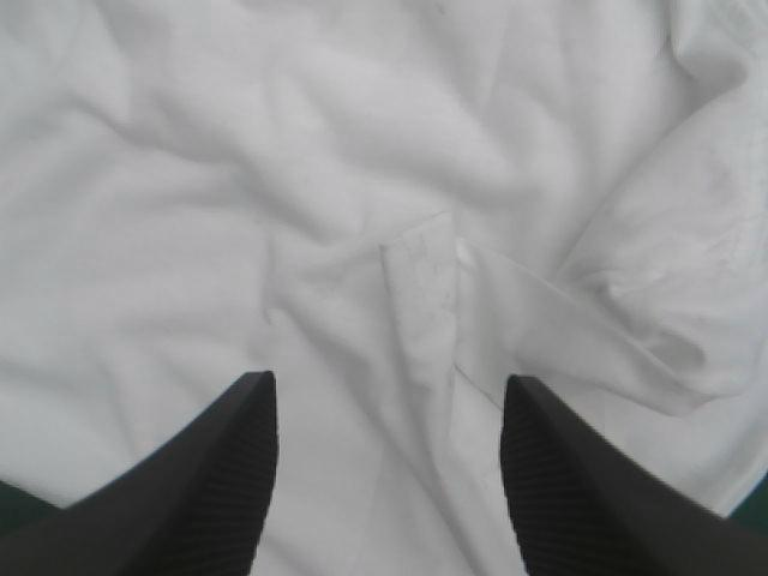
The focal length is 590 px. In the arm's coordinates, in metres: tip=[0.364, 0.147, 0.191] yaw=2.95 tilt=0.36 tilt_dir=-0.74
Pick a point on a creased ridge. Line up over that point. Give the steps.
Creased ridge: at (420, 276)
Spot straight below the gripper: (468, 306)
Error right in the picture ≈ -0.017 m
Error up in the picture ≈ 0.010 m
Picture right, in the arm's axes = (cos(yaw), sin(yaw)) = (cos(2.95), sin(2.95)) = (-0.982, 0.190)
Picture up, in the arm's axes = (-sin(yaw), cos(yaw)) = (-0.190, -0.982)
Move = error right × picture right + error up × picture up = -0.017 × (-0.982, 0.190) + 0.010 × (-0.190, -0.982) = (0.015, -0.013) m
Target = tip + move = (0.364, 0.147) + (0.015, -0.013) = (0.379, 0.134) m
Length of the move = √(0.015² + (-0.013)²) = 0.01985 m
Already lined up (within 0.02 m)? 0.01985 < 0.02, so yes
